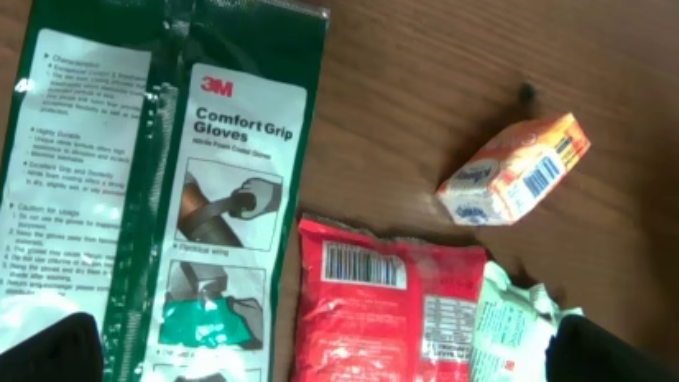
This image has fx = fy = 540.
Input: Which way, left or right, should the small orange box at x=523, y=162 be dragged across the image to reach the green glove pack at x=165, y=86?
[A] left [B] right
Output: [A]
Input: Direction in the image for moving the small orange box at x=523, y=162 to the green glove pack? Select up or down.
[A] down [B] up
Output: [B]
